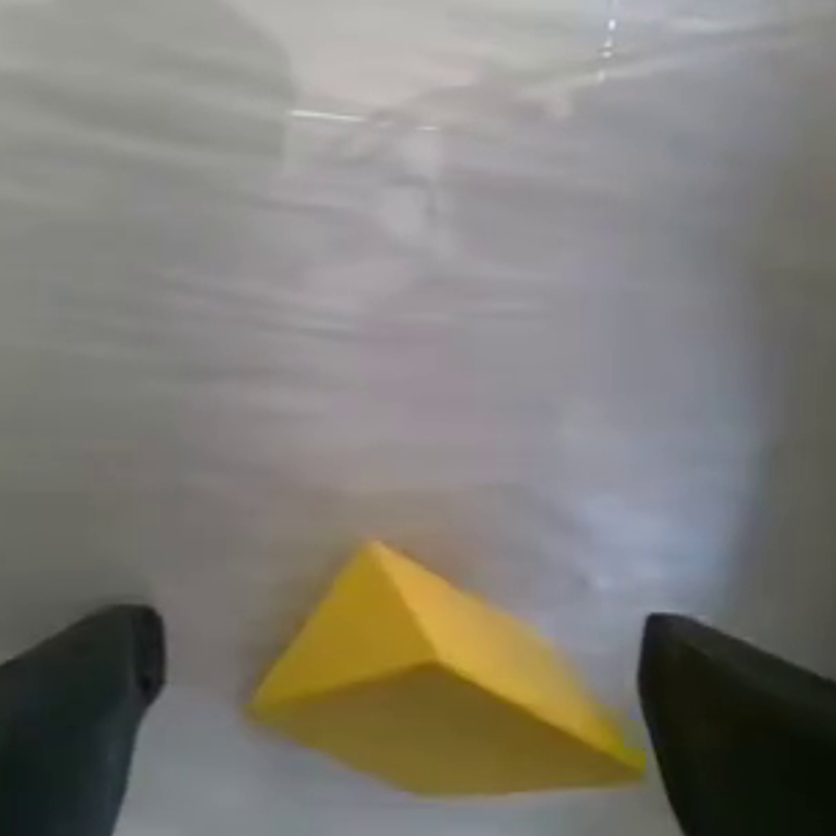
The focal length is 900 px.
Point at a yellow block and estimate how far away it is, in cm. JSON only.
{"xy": [437, 691], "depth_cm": 9.6}
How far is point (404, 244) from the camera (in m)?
0.099
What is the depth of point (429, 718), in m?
0.101
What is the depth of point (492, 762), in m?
0.105
